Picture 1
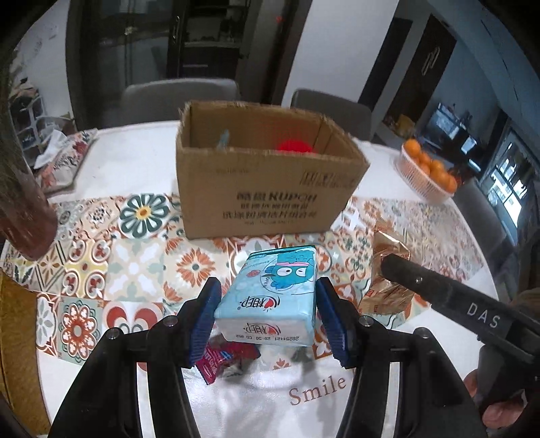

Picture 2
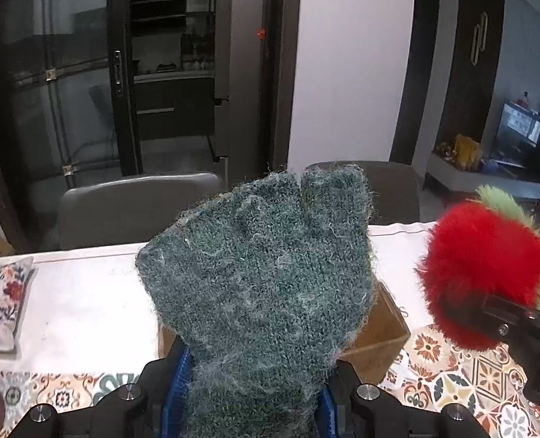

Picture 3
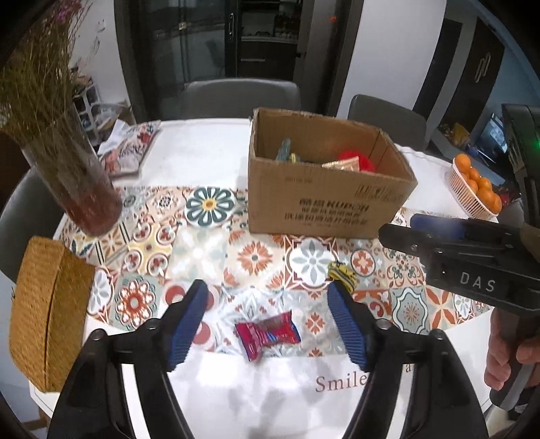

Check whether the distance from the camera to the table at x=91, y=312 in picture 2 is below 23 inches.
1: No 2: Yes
2
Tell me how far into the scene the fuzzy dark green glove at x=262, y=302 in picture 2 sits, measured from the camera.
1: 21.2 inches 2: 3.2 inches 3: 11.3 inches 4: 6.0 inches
2
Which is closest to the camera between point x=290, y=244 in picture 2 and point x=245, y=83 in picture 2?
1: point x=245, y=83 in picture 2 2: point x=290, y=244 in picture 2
2
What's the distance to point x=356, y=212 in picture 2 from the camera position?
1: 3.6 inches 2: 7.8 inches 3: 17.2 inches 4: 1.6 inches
1
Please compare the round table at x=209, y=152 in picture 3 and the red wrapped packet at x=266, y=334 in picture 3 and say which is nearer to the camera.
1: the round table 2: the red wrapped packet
2
